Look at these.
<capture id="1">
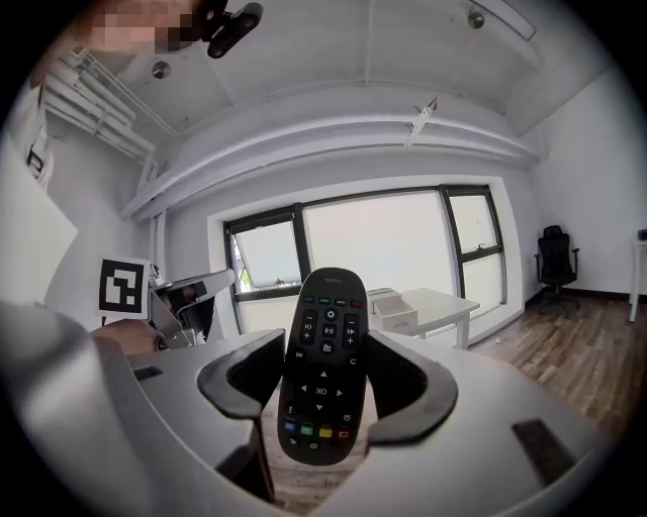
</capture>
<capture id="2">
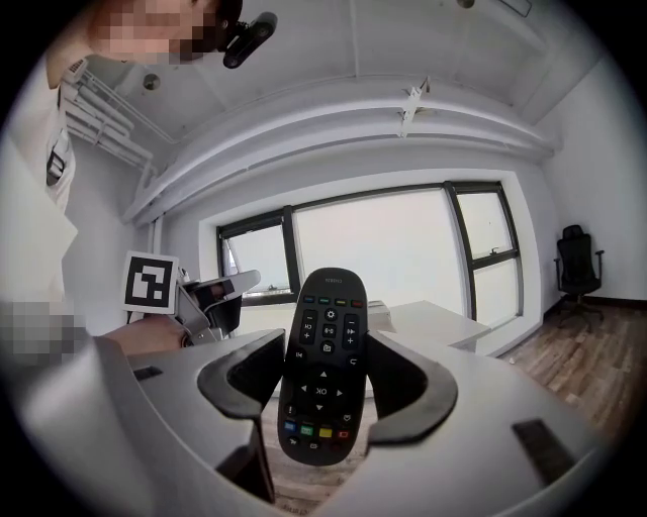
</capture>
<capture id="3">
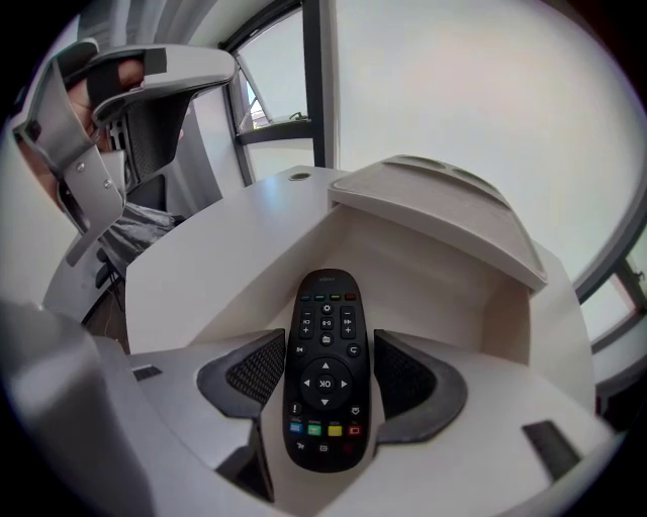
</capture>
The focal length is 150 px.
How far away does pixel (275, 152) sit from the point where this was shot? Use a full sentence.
The estimated depth of pixel (275, 152) from the camera is 3.2 ft.
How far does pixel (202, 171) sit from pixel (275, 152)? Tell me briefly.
Straight-line distance, pixel (275, 152) to pixel (202, 171): 2.3 ft.
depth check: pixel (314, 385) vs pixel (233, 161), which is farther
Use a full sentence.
Of pixel (314, 385) and pixel (233, 161), the camera is farther from pixel (233, 161).
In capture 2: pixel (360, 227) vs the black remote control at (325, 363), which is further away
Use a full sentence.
Between the black remote control at (325, 363) and pixel (360, 227), the one that lies farther from the camera is pixel (360, 227).
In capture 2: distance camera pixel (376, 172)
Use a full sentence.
The z-distance from the camera to pixel (376, 172) is 3.5 ft.
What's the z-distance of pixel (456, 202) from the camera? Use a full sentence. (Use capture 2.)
Pixel (456, 202) sits 3.9 ft from the camera.
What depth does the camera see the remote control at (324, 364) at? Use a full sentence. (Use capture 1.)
From the lens, the remote control at (324, 364) is about 0.3 ft away.
